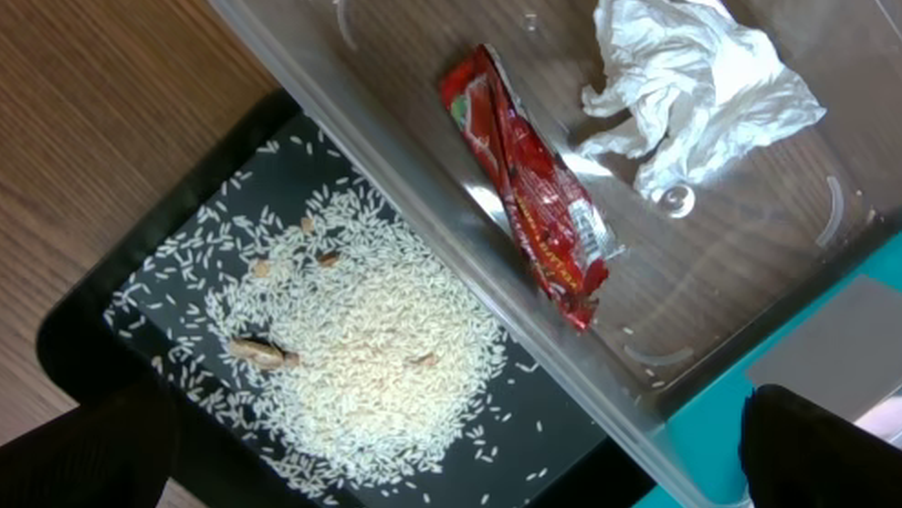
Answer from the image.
How far must the fingertips go to be at the black tray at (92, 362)?
about 0.276 m
sideways and vertical correction to aim the gripper at the white tissue?
right by 0.100 m, up by 0.006 m
I need the approach-axis distance from the fingertips to the white tissue.
about 0.170 m
my fingertips and the red snack wrapper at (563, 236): how far apart?
about 0.195 m
